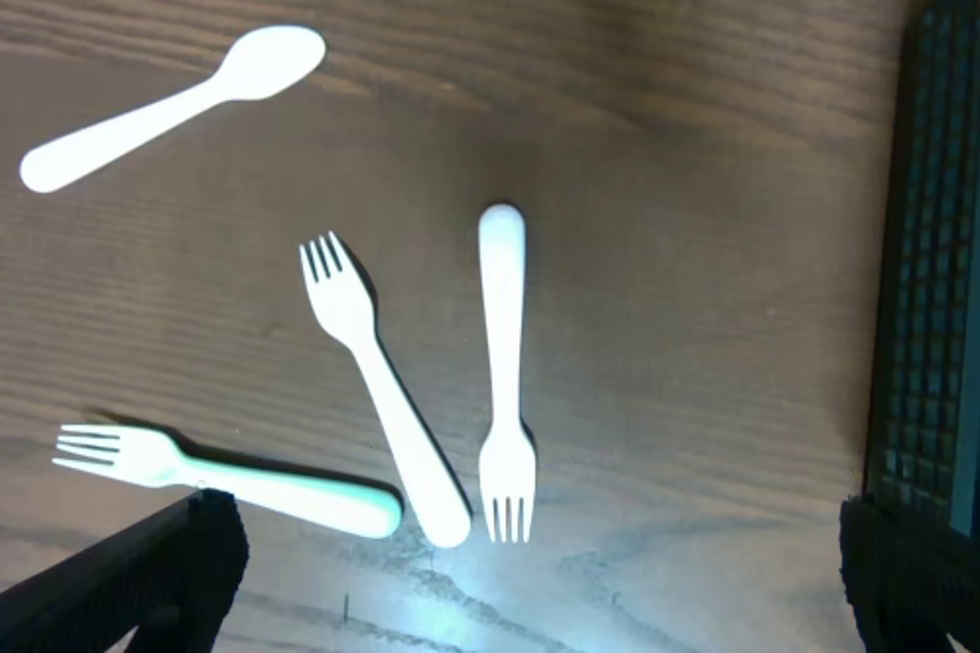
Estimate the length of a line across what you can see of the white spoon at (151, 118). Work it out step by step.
Real size ≈ 16.3 cm
Edge pixels: (24, 182), (320, 34)
Apparent size = √((320 − 24)² + (182 − 34)²) = 331 px
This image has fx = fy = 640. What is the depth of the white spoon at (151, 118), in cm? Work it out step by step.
Depth = focal length × real size / apparent size = 640 × 16.3 / 331 = 31.5 cm
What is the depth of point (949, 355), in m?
0.243
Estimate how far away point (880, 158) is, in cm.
31.9
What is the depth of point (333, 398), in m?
0.305
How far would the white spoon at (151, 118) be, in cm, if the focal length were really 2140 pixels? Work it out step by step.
Depth = focal length × real size / apparent size = 2140 × 16.3 / 331 = 105.4 cm
